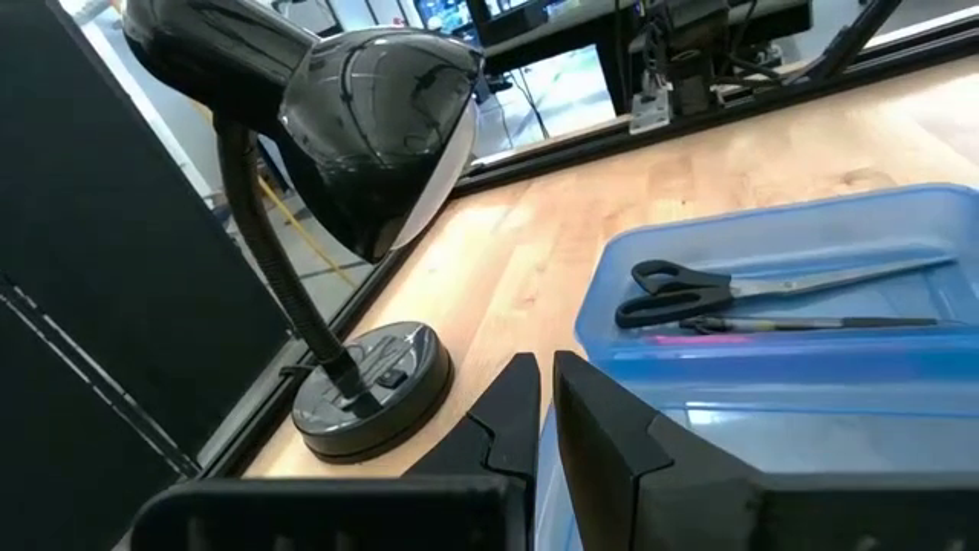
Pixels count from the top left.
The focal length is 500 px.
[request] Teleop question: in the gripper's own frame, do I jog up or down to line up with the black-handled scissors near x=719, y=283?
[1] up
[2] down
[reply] 2
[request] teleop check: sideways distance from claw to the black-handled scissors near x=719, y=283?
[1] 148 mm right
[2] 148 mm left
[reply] 1
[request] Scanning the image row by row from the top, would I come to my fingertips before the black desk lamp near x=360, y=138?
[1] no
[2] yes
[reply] 1
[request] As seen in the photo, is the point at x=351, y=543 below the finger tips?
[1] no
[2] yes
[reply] 2
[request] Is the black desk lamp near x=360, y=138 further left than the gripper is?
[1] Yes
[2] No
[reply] 1
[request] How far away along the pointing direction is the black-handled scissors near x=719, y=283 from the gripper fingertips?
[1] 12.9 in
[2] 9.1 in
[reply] 2
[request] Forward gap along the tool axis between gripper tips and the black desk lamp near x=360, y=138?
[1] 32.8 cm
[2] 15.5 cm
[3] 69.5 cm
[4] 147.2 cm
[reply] 2
